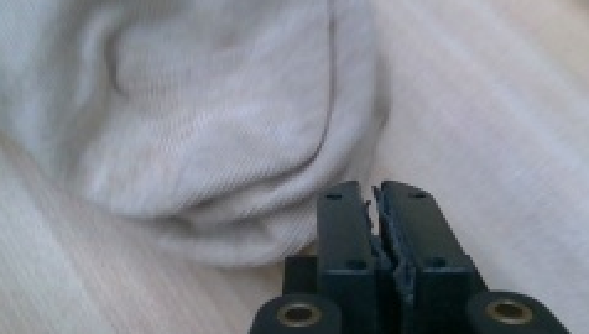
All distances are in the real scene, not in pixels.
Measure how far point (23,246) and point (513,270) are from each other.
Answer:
4.7 in.
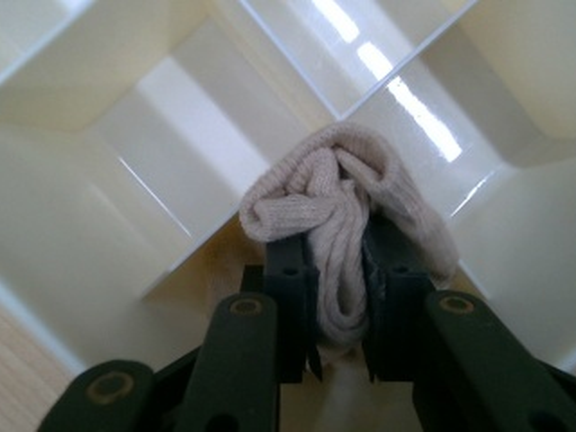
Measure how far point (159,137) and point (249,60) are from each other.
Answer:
1.6 in.
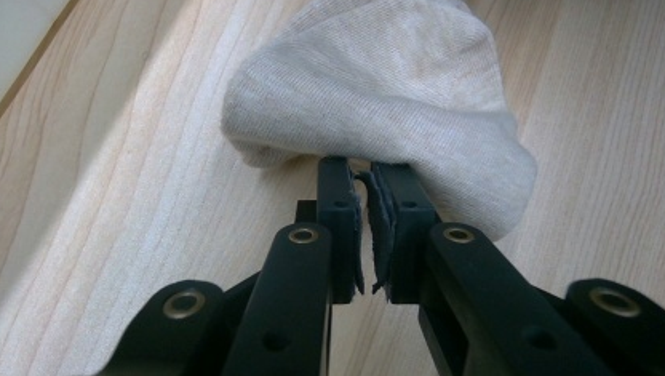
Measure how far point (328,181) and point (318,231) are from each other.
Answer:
0.6 in.
